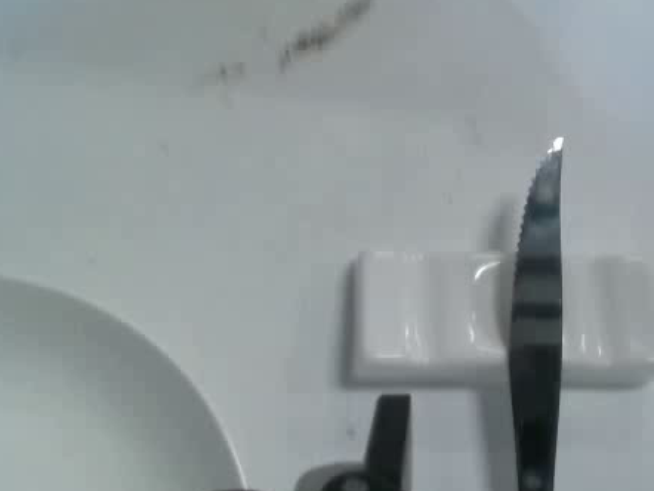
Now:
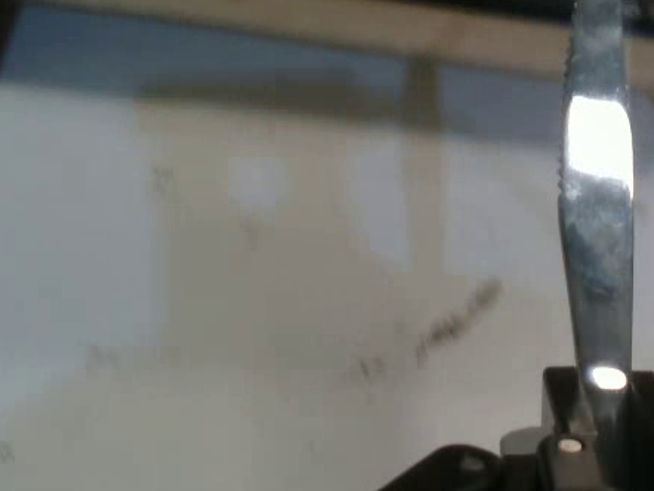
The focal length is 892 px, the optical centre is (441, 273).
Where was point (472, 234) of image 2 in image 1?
out of view
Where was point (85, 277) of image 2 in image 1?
out of view
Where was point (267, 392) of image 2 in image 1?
[115, 87]
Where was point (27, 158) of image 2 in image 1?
out of view
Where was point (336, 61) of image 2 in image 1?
out of view
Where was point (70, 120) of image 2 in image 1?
out of view
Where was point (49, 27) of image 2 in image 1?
out of view
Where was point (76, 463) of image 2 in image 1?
out of view
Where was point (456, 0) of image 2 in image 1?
out of view
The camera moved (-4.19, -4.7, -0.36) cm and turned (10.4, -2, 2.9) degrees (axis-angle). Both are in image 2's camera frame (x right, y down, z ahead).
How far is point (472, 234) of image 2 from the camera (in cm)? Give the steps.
In image 1: out of view, so can't triangulate
Depth by eye ≈ 37.6 cm
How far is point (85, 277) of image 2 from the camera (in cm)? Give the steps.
In image 1: out of view, so can't triangulate
Depth by eye ≈ 34.5 cm
